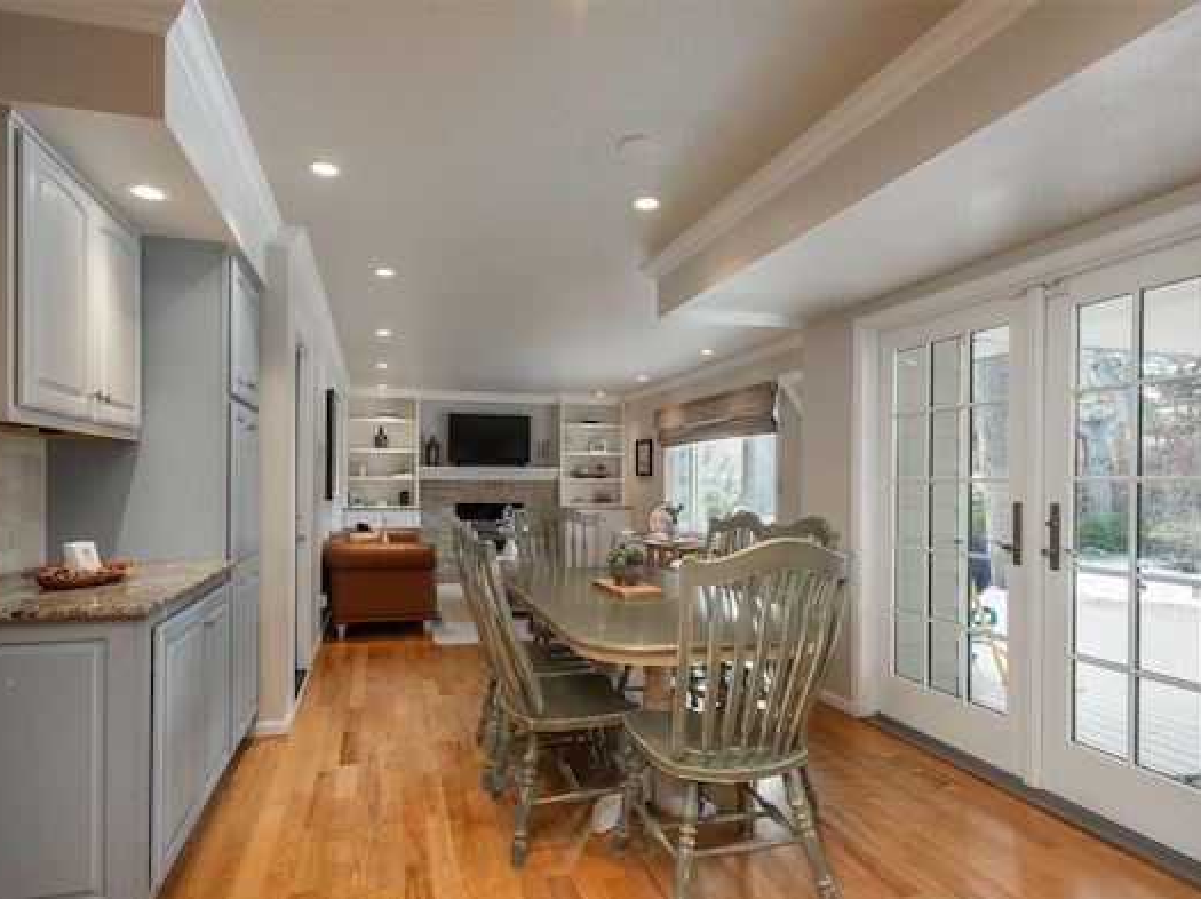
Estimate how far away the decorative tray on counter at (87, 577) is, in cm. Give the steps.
Edges: (26, 577), (136, 568)
Real size ≈ 32.5 cm
Size in pixels = √((136 − 26)² + (577 − 568)²) = 110 px
Focal length ≈ 670 px
Depth = focal length × real size ÷ size in pixels = 670 × 32.5 ÷ 110 = 198.0 cm
